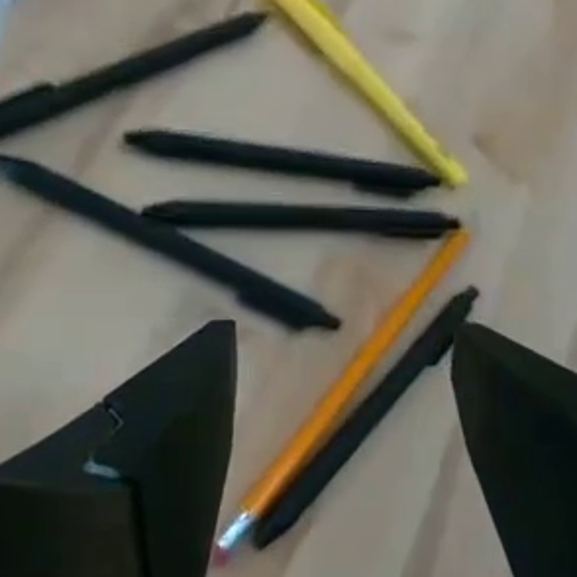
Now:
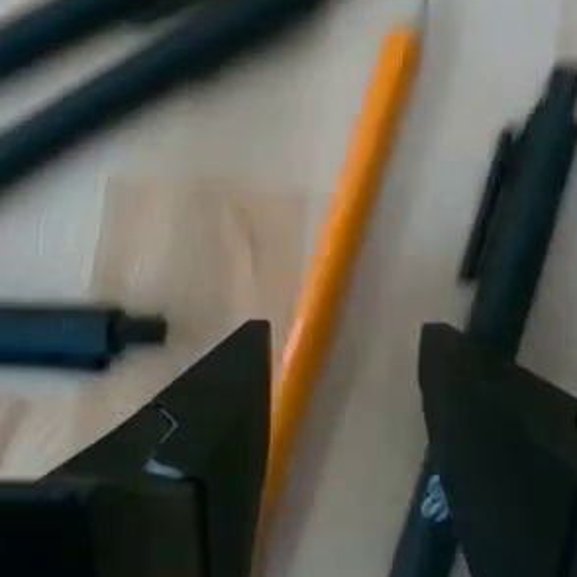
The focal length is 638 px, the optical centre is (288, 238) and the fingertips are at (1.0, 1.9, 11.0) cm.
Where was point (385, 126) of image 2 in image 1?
[435, 280]
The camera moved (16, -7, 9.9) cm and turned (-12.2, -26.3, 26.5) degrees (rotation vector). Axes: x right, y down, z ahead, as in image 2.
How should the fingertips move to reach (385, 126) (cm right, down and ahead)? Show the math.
Match in image 1: (435, 280)
Lens distortion: small
Without the rotation = (435, 280) rotated by (12.2, 26.3, -26.5) degrees = (775, -33)
Shift in x = 775 - 385 = 390 px
Pixels from centre = 775 - 288 = 487 px
Depth = (focal length · move right - pixels from centre · move ahead) / shift = (638 · 16 - 487 · 9.9) / 390 = (10208 - 4821.3) / 390 = 5386.7 / 390 = 13.8 cm
Right of the camera = (x - centre x) · depth / focal length = (385 - 288) · 13.8 / 638 = 2.1 cm
Down from the camera = (y - centre y) · depth / focal length = (126 - 238) · 13.8 / 638 = -2.4 cm
From the fingertips = (right, down, depth) - fingertips = (2.1, -2.4, 13.8) - (1.0, 1.9, 11.0) = (1.1, -4.3, 2.8) cm
Between the fingers? no
